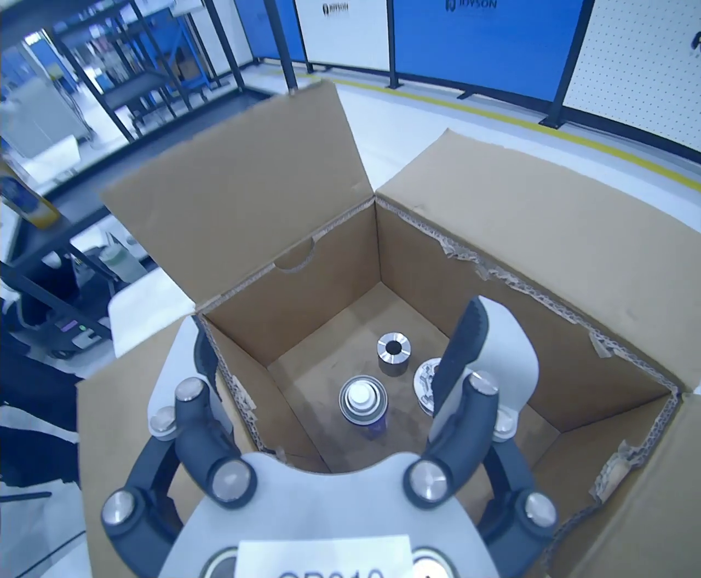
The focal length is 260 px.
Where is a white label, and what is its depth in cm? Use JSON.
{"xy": [385, 556], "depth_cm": 4.8}
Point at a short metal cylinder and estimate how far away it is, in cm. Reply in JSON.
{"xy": [392, 346], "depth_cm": 30.8}
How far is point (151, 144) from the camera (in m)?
0.713
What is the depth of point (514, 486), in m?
0.068
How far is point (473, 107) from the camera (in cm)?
193.9
